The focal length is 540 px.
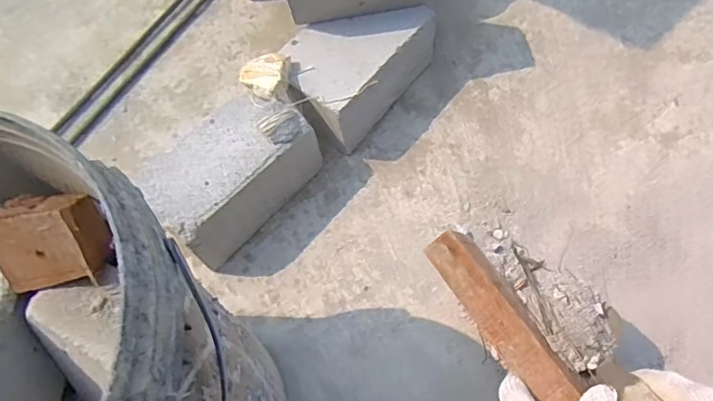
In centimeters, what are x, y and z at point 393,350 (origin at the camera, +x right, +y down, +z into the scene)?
(4.5, 17.2, 60.7)

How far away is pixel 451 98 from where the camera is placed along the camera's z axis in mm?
761

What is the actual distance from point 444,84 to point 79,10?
1.939 feet

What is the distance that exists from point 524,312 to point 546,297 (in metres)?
0.025

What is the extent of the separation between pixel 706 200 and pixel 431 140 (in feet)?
1.187

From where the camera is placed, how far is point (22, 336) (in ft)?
1.258

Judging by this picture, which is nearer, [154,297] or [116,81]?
[154,297]

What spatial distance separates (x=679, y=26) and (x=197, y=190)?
723mm

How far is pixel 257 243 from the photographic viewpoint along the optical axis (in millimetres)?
696

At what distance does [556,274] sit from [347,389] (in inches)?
10.47

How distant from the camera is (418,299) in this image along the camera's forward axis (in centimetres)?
63.4

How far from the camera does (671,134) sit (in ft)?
2.274

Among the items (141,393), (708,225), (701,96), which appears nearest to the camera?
(141,393)

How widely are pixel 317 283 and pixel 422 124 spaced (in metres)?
0.265

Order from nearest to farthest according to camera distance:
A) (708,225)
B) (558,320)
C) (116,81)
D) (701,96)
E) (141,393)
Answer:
(141,393), (558,320), (708,225), (701,96), (116,81)

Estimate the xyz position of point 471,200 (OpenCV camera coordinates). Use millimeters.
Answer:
(151, 0, 684)

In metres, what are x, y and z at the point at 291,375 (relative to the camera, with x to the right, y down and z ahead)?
(-0.070, 0.197, 0.609)

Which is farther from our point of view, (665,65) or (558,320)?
(665,65)

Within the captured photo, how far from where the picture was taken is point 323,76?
675mm

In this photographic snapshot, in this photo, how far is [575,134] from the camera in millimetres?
705

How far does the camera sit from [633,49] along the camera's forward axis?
76.3 centimetres

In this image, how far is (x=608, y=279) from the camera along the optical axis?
61.0cm

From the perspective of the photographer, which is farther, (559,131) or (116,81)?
(116,81)
